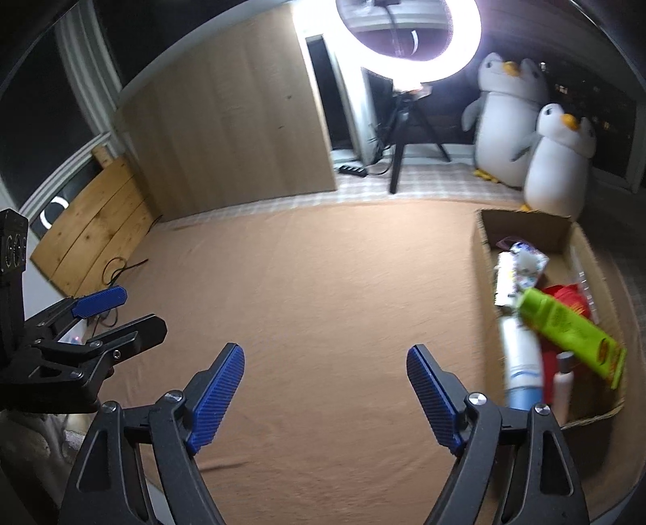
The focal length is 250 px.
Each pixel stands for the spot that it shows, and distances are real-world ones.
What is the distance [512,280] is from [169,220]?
825mm

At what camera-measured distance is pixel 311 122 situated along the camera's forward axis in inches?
15.44

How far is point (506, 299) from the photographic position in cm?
19.7

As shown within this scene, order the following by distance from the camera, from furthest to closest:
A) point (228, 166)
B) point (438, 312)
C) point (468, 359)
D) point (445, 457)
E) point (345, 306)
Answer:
point (228, 166) → point (345, 306) → point (438, 312) → point (468, 359) → point (445, 457)

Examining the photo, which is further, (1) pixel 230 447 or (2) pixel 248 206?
(2) pixel 248 206

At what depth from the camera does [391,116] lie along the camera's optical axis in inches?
15.30

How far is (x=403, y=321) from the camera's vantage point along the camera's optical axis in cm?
27.2

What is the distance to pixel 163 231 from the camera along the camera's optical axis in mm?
616

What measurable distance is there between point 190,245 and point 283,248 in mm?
258

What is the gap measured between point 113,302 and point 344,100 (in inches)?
20.30

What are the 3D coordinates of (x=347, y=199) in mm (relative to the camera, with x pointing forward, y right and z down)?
(449, 44, -152)

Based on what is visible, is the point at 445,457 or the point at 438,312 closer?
the point at 445,457

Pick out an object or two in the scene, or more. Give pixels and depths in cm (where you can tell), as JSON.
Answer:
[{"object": "cardboard box", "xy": [485, 259], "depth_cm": 22.5}, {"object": "white tube", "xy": [521, 360], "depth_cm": 15.7}, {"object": "green bottle", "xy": [565, 327]}]

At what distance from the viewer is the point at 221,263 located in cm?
42.8

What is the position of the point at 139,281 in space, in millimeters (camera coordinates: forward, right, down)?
(489, -453, 1)

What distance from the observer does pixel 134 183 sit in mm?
587

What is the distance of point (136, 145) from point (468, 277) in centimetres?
84.3

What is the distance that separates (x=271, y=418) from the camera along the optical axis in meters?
0.24
